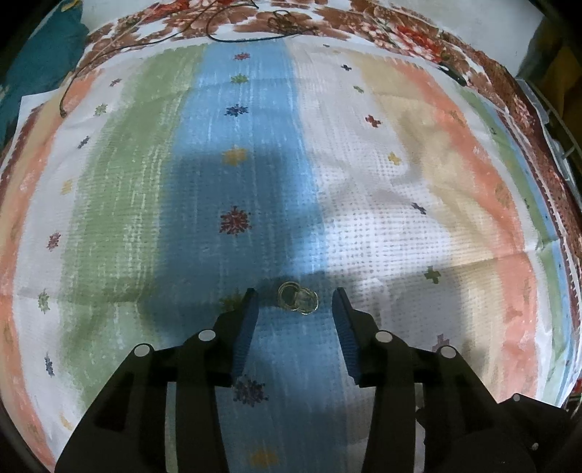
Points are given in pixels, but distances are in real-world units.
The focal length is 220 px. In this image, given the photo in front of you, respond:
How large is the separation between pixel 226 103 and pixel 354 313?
214 mm

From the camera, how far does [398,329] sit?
133 mm

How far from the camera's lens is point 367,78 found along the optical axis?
24.0cm

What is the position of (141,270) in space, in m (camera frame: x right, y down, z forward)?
(-0.105, 0.021, 0.126)

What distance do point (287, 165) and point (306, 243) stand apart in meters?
0.065

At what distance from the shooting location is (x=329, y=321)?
13.1 centimetres

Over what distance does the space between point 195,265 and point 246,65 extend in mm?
248

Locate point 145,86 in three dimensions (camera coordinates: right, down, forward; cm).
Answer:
(-19.1, -19.6, 18.5)

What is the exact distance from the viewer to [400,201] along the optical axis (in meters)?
0.165

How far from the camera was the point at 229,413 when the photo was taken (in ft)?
0.345

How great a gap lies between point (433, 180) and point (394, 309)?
13.2cm

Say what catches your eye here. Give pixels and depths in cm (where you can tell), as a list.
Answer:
- thin dark cord (233, 41)
- striped cloth (127, 204): 14.0 cm

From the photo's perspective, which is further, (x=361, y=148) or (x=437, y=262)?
(x=361, y=148)

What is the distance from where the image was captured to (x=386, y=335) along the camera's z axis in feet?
0.251

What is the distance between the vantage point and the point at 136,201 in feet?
0.465

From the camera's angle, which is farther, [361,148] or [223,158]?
[361,148]

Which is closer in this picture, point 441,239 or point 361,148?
point 441,239

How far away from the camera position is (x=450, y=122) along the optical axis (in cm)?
23.8
